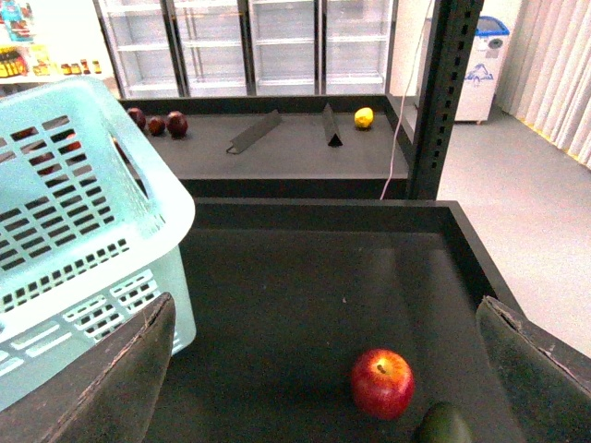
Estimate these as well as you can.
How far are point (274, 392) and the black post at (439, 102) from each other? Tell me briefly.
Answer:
My estimate is 57.1 cm.
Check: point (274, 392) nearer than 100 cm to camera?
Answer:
yes
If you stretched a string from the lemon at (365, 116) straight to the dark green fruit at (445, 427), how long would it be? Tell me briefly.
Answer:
Just about 109.4 cm.
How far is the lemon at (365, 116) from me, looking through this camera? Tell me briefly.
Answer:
Around 131.2 cm.
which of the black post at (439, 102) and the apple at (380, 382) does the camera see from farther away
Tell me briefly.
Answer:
My answer is the black post.
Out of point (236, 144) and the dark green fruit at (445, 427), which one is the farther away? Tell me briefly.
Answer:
My answer is point (236, 144).
